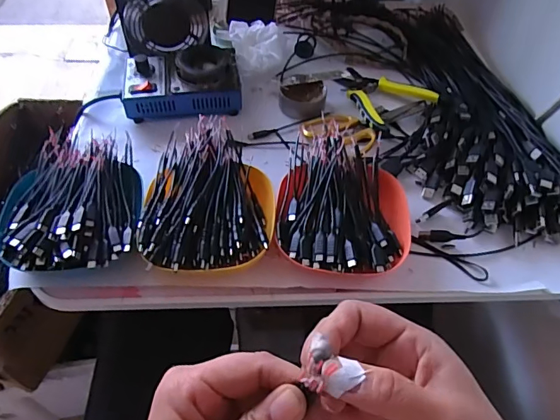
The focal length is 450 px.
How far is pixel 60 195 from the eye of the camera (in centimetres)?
45.2

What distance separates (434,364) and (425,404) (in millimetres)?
32

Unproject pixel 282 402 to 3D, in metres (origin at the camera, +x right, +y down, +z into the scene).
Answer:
(0.001, 0.091, 0.211)

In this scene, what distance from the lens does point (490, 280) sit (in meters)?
0.451

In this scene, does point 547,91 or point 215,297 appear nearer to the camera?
point 215,297

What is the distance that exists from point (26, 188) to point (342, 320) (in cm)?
38.7

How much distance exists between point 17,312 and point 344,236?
0.413 meters

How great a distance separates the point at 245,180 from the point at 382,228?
155mm

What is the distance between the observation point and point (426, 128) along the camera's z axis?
0.566 metres

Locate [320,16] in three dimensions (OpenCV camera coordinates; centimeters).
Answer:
(6.1, -29.1, 67.5)

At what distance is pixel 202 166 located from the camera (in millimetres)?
471

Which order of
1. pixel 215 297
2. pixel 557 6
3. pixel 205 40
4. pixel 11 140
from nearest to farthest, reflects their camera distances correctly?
pixel 215 297, pixel 557 6, pixel 205 40, pixel 11 140

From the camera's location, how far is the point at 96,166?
0.485 m

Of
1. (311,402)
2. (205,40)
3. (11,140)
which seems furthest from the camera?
(11,140)

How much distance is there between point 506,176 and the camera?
0.492 meters

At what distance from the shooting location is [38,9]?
1.727 meters

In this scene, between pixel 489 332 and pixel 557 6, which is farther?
pixel 489 332

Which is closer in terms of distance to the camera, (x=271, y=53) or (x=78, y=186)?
(x=78, y=186)

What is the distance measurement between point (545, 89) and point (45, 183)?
0.599m

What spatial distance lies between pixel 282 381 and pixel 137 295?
0.259 m

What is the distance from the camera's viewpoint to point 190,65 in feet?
1.891

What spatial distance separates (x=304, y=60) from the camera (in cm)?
66.6

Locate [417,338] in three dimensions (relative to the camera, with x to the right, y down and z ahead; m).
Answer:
(0.072, 0.068, 0.235)
